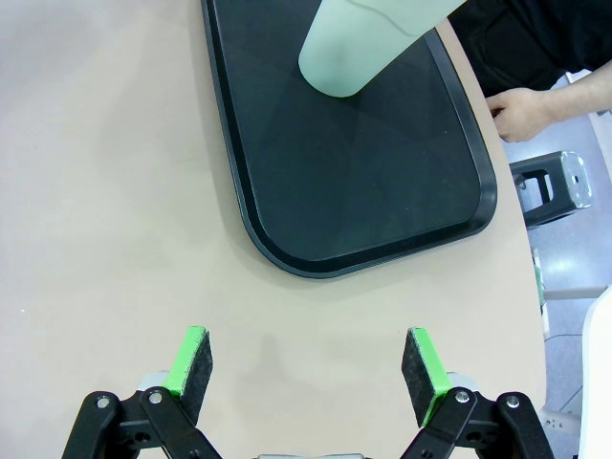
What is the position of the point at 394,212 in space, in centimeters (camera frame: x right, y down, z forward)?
(7.7, -2.2, 29.7)

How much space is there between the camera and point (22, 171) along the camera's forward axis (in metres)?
0.21

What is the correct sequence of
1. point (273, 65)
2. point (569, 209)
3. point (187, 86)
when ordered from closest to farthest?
point (187, 86) < point (273, 65) < point (569, 209)

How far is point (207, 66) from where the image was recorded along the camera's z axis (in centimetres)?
26.9

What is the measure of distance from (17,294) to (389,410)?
0.33 metres

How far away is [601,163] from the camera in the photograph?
78.88 inches

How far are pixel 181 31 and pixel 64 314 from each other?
0.26 m

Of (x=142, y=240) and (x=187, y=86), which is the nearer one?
(x=142, y=240)

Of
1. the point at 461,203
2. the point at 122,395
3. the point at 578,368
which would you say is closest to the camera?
the point at 122,395

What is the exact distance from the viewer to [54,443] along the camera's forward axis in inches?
7.26

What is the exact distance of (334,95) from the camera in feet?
0.97

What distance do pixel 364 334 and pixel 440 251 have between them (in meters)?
0.11

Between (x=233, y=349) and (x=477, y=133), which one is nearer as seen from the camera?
(x=233, y=349)

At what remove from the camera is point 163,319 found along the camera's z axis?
23.1 cm

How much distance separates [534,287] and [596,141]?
2.83 meters

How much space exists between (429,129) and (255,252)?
0.21 meters

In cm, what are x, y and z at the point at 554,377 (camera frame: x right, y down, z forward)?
(137.4, 77.7, 145.4)

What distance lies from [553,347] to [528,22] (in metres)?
1.76

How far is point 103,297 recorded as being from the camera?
22.0cm

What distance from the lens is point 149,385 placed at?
0.10 m

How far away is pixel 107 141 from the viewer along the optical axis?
0.23 metres

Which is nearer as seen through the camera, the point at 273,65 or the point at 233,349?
the point at 233,349

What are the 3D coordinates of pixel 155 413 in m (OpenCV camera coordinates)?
(-0.043, 0.050, 0.083)
